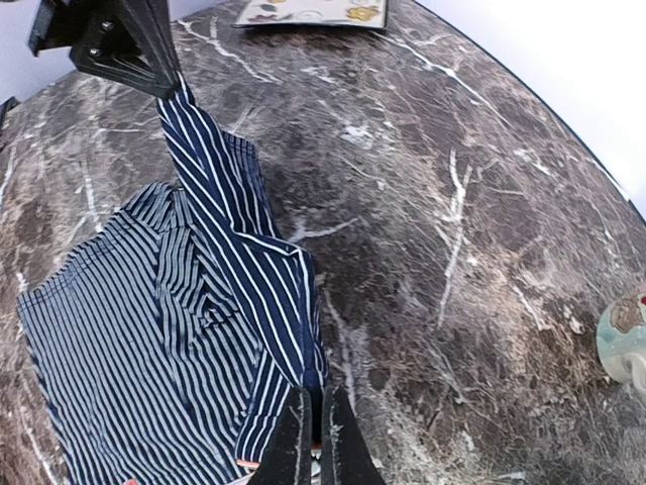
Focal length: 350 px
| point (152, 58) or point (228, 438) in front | point (152, 58) |
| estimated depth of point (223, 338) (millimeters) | 231 |
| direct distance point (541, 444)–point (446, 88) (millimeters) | 360 |
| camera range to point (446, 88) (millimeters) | 346 |
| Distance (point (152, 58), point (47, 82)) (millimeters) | 505 |
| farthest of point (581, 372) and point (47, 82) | point (47, 82) |
